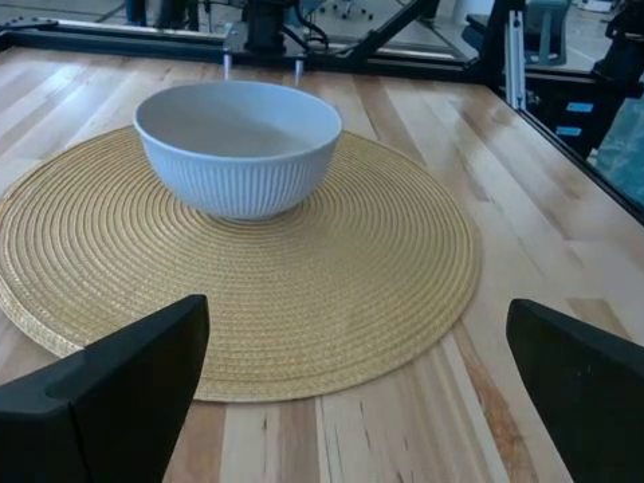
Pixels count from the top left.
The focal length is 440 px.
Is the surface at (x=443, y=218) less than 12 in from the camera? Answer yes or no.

no

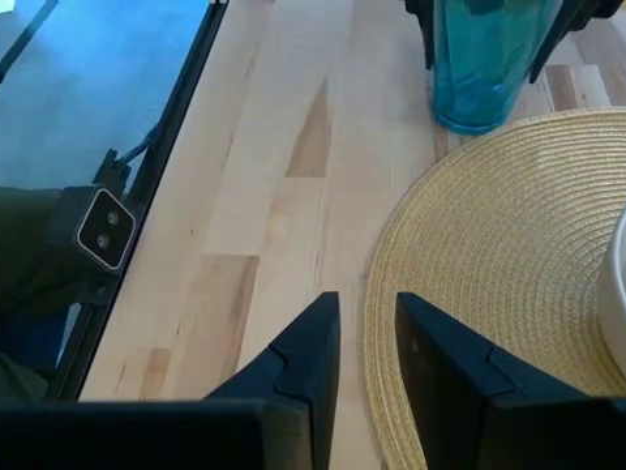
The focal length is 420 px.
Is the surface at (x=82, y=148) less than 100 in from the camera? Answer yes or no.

yes

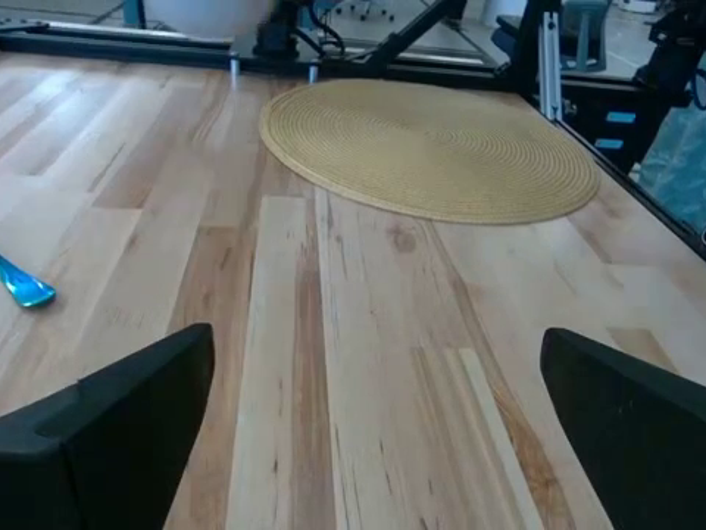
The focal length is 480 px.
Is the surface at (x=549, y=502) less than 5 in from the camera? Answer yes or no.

no

